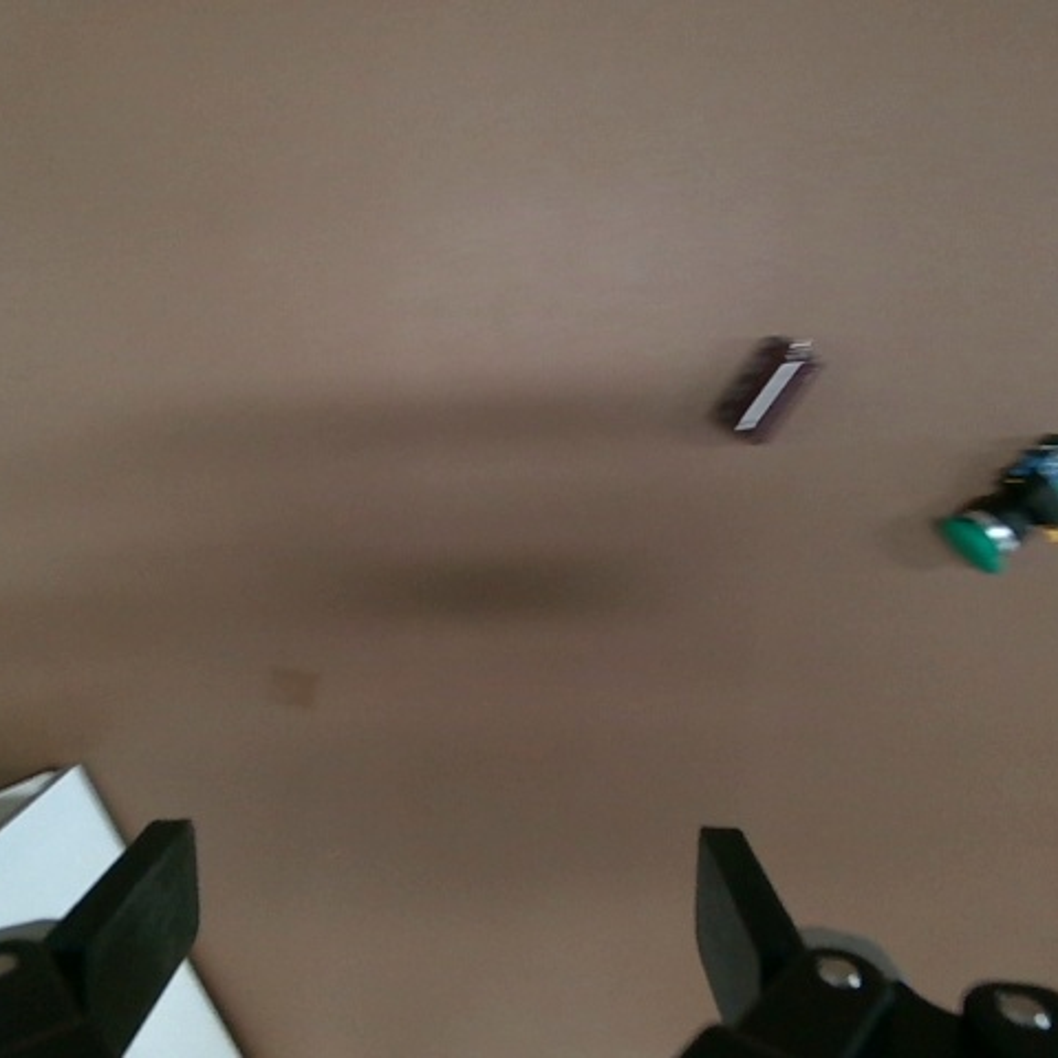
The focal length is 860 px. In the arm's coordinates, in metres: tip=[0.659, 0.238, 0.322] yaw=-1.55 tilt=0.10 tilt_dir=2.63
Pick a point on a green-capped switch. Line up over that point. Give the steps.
Green-capped switch: pixel (1026, 501)
Where the gripper would land: (515, 520)
Offset right in the image ≈ 0.269 m
Offset up in the image ≈ 0.012 m
Image right, in the arm's axes = (cos(yaw), sin(yaw)) = (cos(-1.55), sin(-1.55)) = (0.021, -1.000)
Image up, in the arm's axes = (-sin(yaw), cos(yaw)) = (1.000, 0.021)
Move = offset right × image right + offset up × image up = 0.269 × (0.021, -1.000) + 0.012 × (1.000, 0.021) = (0.018, -0.269) m
Target = tip + move = (0.659, 0.238) + (0.018, -0.269) = (0.677, -0.031) m
Length of the move = √(0.018² + (-0.269)²) = 0.270 m
Lined up before the move (within 0.02 m)? 0.270 ≥ 0.02, so no
